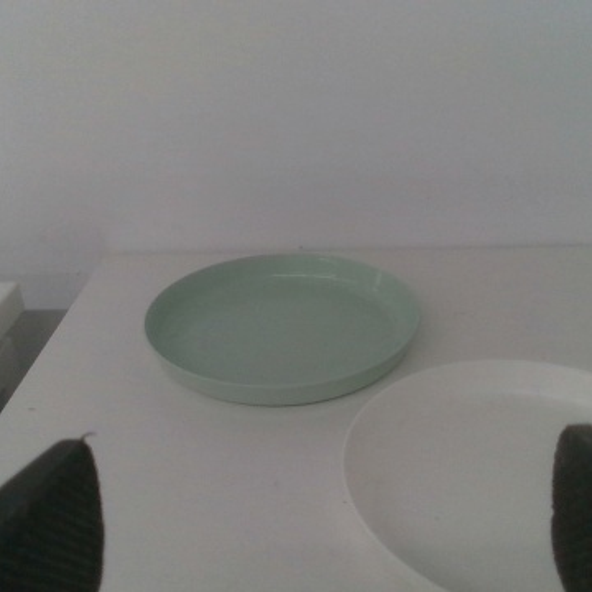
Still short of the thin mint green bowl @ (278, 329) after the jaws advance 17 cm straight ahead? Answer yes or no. yes
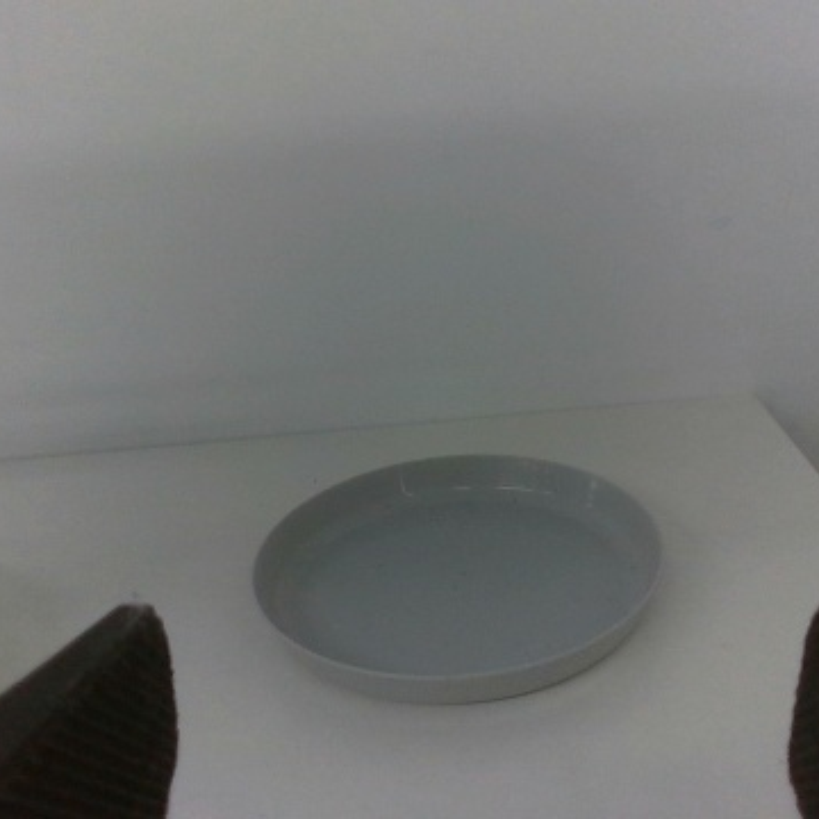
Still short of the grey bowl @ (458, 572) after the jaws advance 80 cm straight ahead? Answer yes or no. no
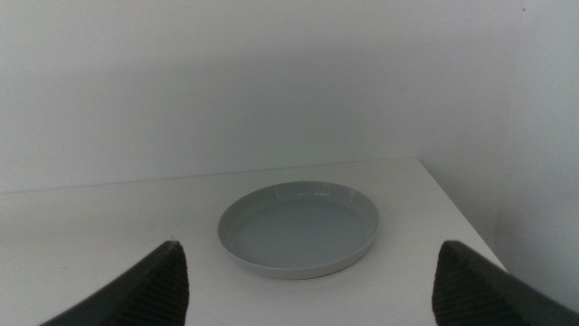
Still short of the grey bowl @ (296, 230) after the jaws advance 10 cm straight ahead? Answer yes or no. yes
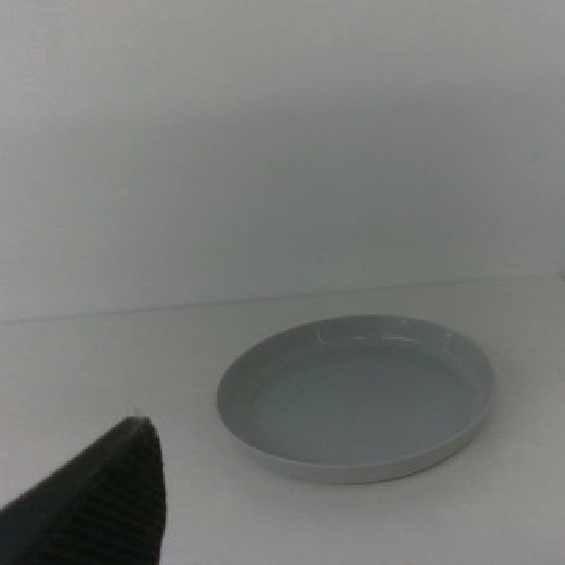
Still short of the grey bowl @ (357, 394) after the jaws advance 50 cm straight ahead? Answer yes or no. no
